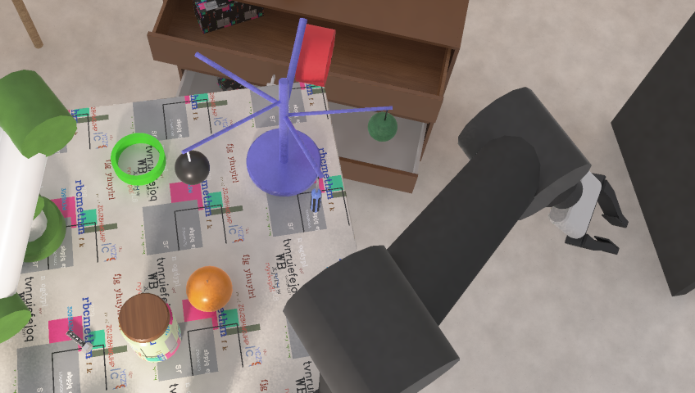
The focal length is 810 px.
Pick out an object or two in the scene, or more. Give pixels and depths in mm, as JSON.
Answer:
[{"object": "ball", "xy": [192, 168], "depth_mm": 1192}, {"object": "jar", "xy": [149, 327], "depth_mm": 1198}]

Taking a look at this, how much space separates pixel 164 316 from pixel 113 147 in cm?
37.8

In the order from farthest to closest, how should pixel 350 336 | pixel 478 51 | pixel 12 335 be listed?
pixel 478 51 → pixel 12 335 → pixel 350 336

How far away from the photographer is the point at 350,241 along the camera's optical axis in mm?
1421

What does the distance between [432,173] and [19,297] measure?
1492mm

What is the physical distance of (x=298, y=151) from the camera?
1.469 metres

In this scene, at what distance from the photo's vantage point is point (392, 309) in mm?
630

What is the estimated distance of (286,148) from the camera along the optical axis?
1.406 m

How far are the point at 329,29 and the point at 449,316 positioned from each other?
1207mm

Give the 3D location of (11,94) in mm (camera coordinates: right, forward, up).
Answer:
(-458, 1104, 139)

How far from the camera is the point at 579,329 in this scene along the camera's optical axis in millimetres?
2332

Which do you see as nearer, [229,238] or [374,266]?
[374,266]

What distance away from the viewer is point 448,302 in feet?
2.292

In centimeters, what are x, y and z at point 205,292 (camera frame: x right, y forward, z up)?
(-22.7, 129.7, -15.4)

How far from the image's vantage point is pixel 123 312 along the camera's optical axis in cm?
120.4

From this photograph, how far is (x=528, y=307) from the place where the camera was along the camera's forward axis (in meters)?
2.348

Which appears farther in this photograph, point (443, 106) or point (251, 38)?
point (443, 106)

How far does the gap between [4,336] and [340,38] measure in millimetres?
1160
